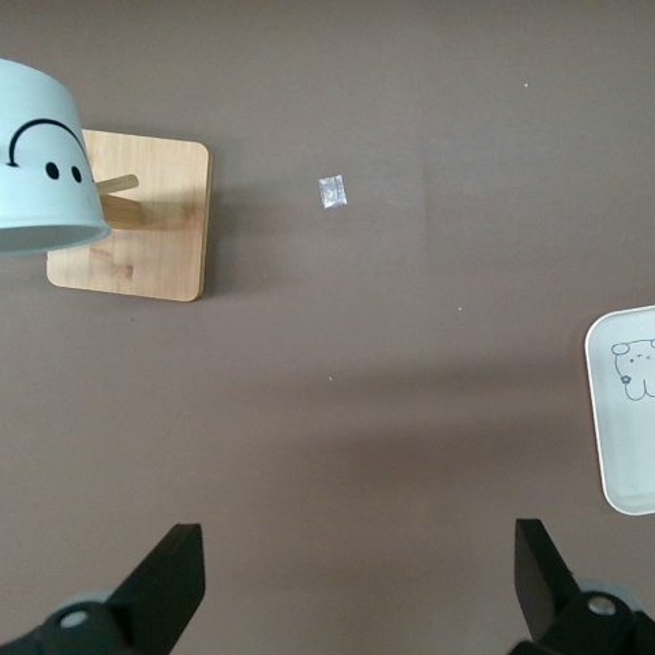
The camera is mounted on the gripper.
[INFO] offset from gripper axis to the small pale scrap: left: 5.3 cm, then up: 16.9 cm
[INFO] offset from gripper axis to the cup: left: 18.0 cm, then up: 14.1 cm
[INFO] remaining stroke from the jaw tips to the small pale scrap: 38.2 cm
